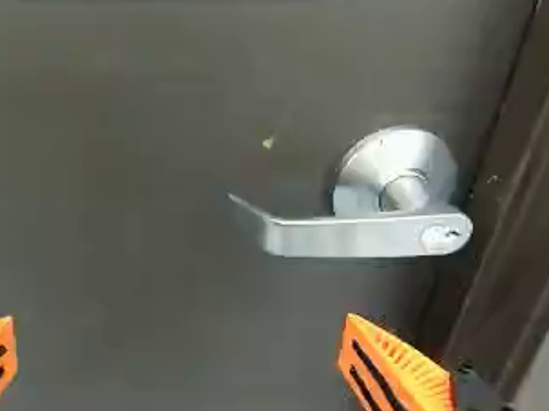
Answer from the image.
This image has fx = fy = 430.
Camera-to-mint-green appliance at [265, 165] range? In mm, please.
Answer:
No mint-green appliance in view.
Which object lies further away from the lens, the lever at [345, 236] or the spot at [361, 172]?
Answer:
The spot at [361, 172].
what depth is the spot at [252, 285] at
In mm, please.
Answer:
347mm.
